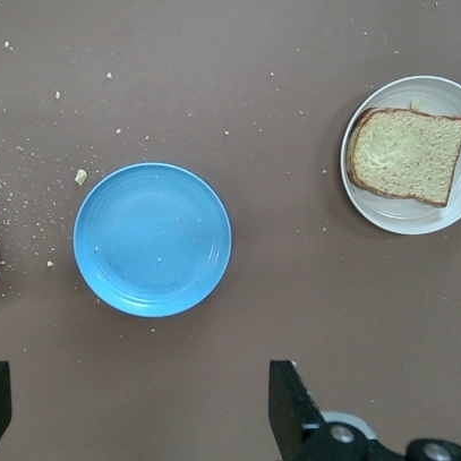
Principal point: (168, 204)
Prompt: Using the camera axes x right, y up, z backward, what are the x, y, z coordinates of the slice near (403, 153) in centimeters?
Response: [29.4, 6.4, -54.7]

